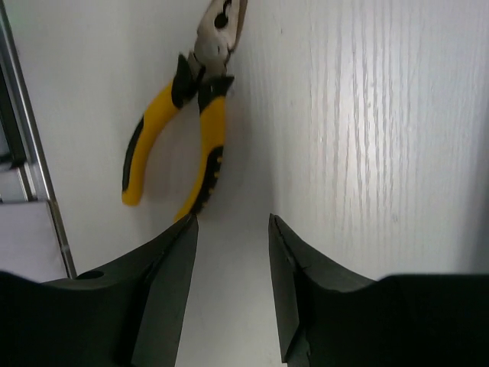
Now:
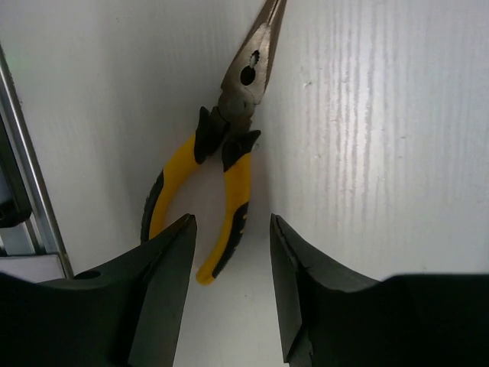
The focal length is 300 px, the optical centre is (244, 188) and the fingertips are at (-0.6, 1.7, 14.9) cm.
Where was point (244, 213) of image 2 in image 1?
[219, 156]
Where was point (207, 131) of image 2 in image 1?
[184, 74]
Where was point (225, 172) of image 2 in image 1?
[200, 114]
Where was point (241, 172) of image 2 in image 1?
[215, 114]
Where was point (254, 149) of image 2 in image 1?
[229, 94]
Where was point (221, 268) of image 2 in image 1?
[198, 211]
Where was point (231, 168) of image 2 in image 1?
[205, 109]
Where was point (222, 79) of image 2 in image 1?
[198, 25]
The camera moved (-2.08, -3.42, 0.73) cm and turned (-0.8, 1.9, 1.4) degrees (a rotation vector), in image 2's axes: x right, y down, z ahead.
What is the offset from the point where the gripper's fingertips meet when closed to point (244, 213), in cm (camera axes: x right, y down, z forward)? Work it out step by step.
Same point in image 1: (219, 156)
Lens distortion: small
With the camera's turn undone = (219, 156) rotated by (0.8, -1.9, -1.4) degrees = (208, 152)
Parallax in y = 152 - 213 = -61 px
Pixels from centre = 152 - 188 = -36 px
Depth = (focal length * move down - pixels from centre * move ahead) / parallax = (300 * (-3.42) - (-36) * 0.73) / (-61) = (-1026 - (-26.28)) / (-61) = -999.72 / (-61) = 16.4 cm
Right of the camera = (x - centre x) * depth / focal length = (244 - 244) * 16.4 / 300 = 0.0 cm
Down from the camera = (y - centre y) * depth / focal length = (213 - 188) * 16.4 / 300 = 1.4 cm
From the fingertips = (right, down, depth) - fingertips = (0.0, 1.4, 16.4) - (-0.6, 1.7, 14.9) = (0.6, -0.3, 1.5) cm
If I closed now, would that point be between the fingertips? maybe
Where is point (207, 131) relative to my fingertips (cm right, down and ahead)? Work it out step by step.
Same point in image 1: (184, 74)
Lens distortion: small
With the camera's turn undone = (184, 74) rotated by (0.8, -1.9, -1.4) degrees = (170, 70)
Parallax in y = 70 - 131 = -61 px
Pixels from centre = 70 - 188 = -118 px
Depth = (focal length * move down - pixels from centre * move ahead) / parallax = (300 * (-3.42) - (-118) * 0.73) / (-61) = (-1026 - (-86.14)) / (-61) = -939.86 / (-61) = 15.4 cm
Right of the camera = (x - centre x) * depth / focal length = (207 - 244) * 15.4 / 300 = -1.9 cm
Down from the camera = (y - centre y) * depth / focal length = (131 - 188) * 15.4 / 300 = -2.9 cm
From the fingertips = (right, down, depth) - fingertips = (-1.9, -2.9, 15.4) - (-0.6, 1.7, 14.9) = (-1.3, -4.6, 0.5) cm
If I closed now, would that point be between the fingertips? no
